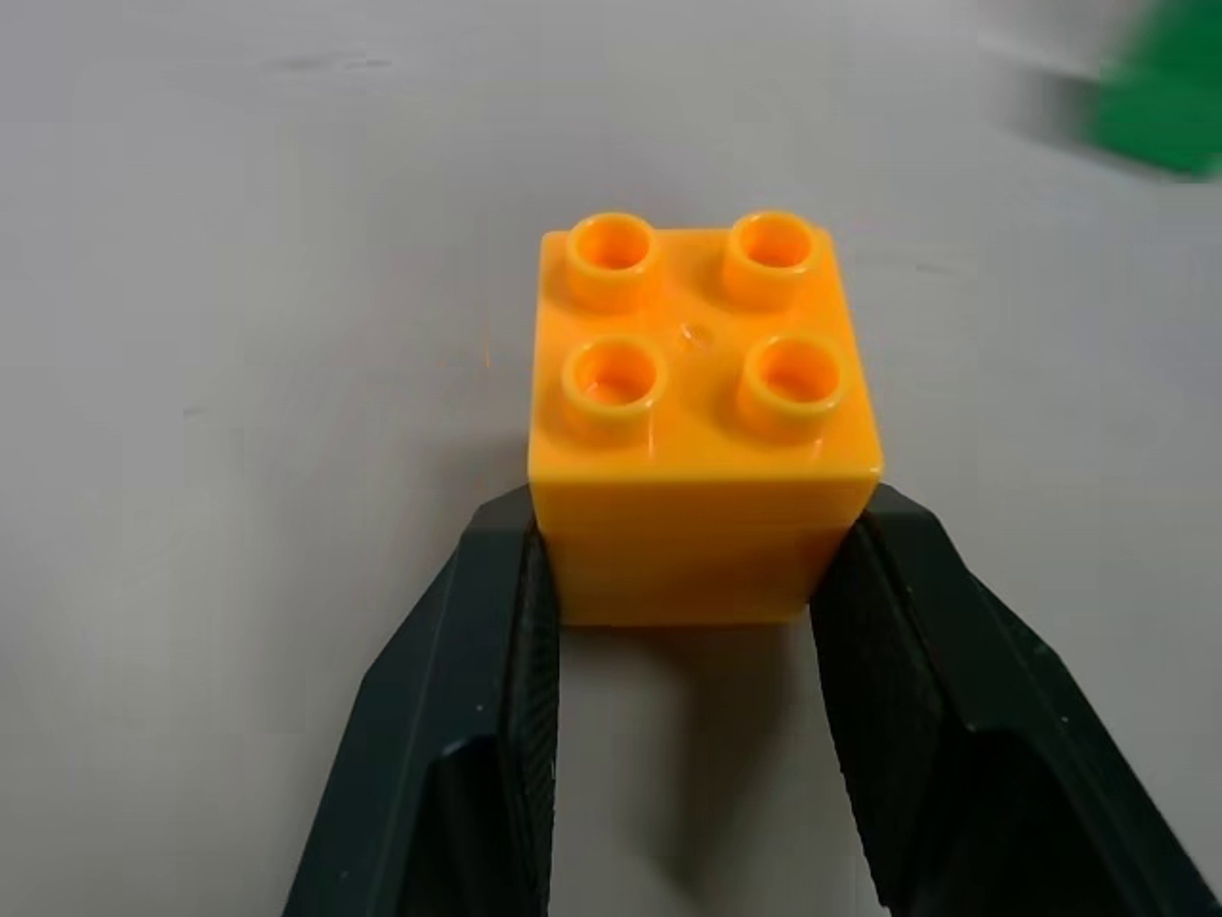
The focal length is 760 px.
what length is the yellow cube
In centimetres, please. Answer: 4.8
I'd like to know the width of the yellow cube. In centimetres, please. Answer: 3.3
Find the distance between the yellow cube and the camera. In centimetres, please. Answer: 7.1
